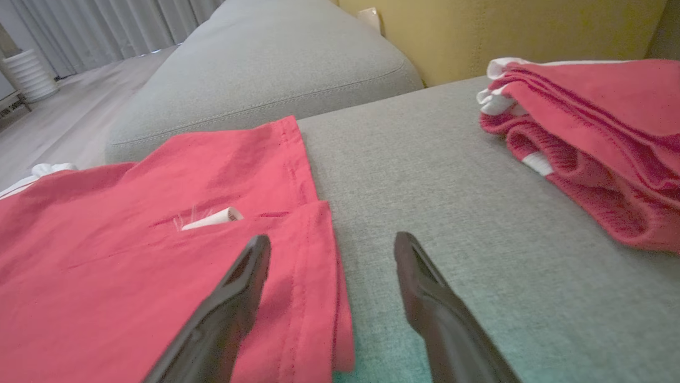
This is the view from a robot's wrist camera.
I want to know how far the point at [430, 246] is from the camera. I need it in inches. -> Approximately 5.9 in.
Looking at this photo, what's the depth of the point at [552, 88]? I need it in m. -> Estimated at 0.165 m.
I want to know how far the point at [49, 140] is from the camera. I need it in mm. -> 1617 mm, roughly.
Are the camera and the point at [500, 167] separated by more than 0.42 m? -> no
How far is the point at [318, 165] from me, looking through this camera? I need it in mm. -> 221 mm.
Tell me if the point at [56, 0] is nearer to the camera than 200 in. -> yes
